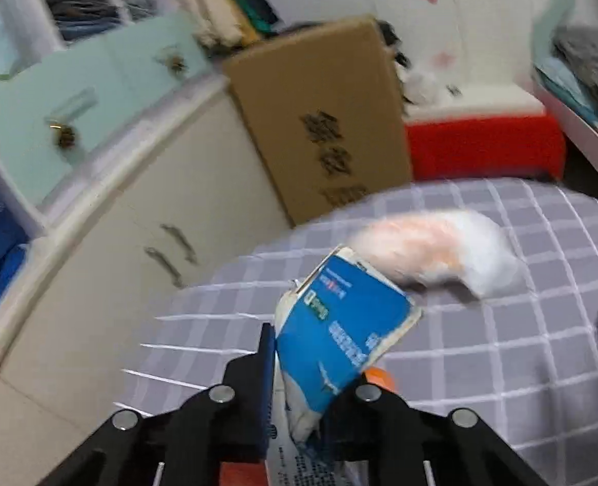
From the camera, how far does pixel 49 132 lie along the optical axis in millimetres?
425

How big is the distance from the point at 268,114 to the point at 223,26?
365mm

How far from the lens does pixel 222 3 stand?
0.786 m

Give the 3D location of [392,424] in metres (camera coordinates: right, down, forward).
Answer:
(0.022, 0.042, 0.063)

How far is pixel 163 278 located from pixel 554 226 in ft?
2.040

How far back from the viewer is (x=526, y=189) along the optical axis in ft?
0.797

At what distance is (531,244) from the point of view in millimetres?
202

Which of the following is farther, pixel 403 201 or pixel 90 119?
pixel 90 119

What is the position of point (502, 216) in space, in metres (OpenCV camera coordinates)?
(0.177, -0.024, 0.233)

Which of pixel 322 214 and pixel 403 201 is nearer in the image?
pixel 403 201

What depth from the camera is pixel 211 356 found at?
9.06 inches

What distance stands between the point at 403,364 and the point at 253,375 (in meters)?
0.129

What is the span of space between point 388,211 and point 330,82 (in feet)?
2.051

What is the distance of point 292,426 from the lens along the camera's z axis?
8.0cm

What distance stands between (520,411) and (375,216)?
0.207 meters

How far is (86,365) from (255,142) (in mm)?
812

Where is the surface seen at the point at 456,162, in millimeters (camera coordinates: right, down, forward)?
(669, -346, 1193)

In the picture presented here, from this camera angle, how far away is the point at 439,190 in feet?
0.927

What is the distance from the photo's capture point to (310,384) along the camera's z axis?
79 millimetres

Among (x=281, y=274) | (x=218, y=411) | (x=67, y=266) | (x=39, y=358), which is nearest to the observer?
(x=218, y=411)

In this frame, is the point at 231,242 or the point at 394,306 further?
the point at 231,242

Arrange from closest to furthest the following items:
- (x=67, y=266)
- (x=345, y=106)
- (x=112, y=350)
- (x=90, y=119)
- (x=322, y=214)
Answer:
1. (x=67, y=266)
2. (x=112, y=350)
3. (x=90, y=119)
4. (x=345, y=106)
5. (x=322, y=214)

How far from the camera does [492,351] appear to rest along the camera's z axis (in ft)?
0.529
